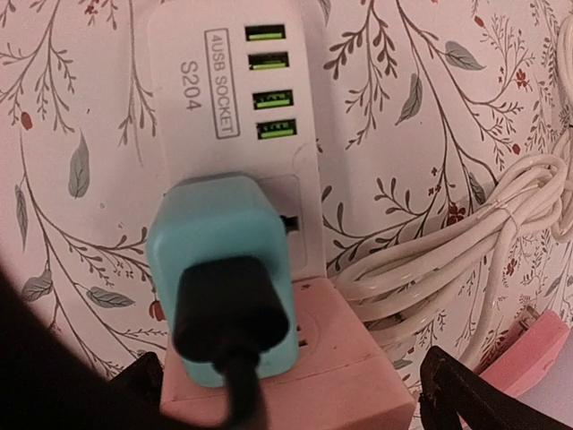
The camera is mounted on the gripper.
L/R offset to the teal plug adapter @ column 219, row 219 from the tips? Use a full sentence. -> With respect to the gripper tips, the lateral displacement of the teal plug adapter @ column 219, row 219 is 16mm to the left.
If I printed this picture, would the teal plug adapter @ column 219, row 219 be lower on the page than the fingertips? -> No.
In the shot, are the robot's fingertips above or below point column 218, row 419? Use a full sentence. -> In the shot, the robot's fingertips are above point column 218, row 419.
